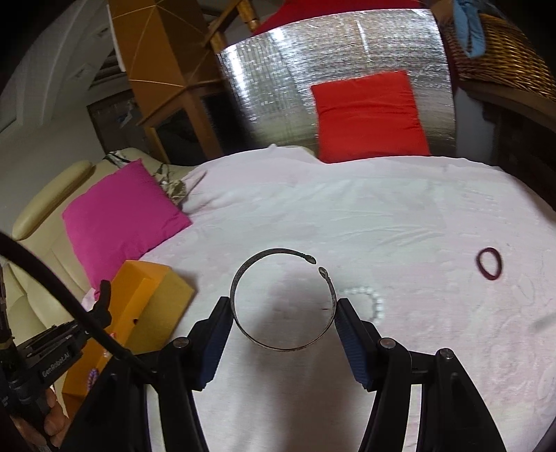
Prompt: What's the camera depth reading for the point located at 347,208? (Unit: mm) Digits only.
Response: 374

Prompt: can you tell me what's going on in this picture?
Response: a black two-fingered gripper is holding a thin dark hoop that looks like a headband over a white sheet, with a few small loops, some cushions and an open box around it.

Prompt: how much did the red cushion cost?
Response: i can't tell its price from the photo.

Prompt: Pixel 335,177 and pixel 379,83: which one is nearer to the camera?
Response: pixel 335,177

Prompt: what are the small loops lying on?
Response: a white sheet

